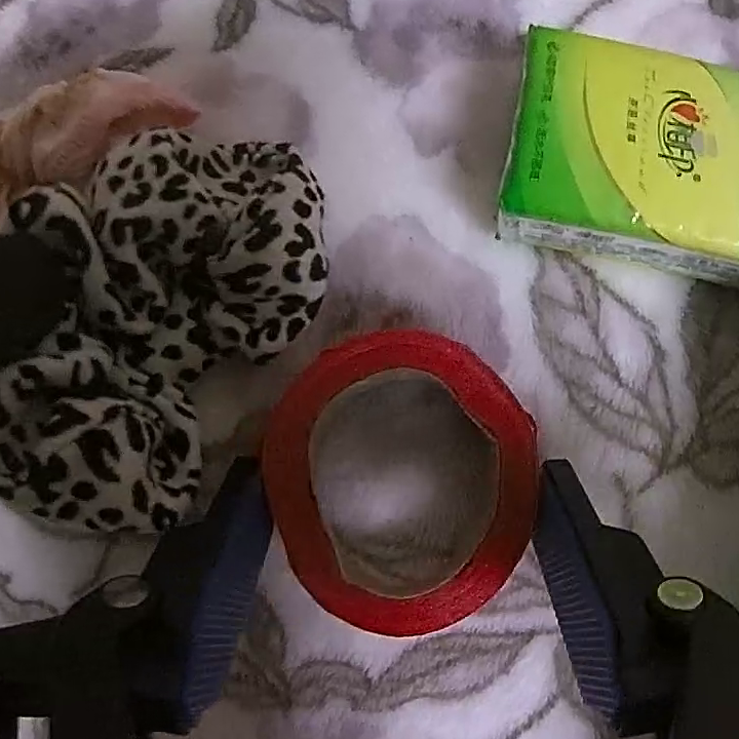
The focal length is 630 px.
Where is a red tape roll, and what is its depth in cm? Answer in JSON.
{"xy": [471, 381], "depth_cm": 11.4}
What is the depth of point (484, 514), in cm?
12.4
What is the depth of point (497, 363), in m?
0.132
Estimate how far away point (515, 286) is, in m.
0.136
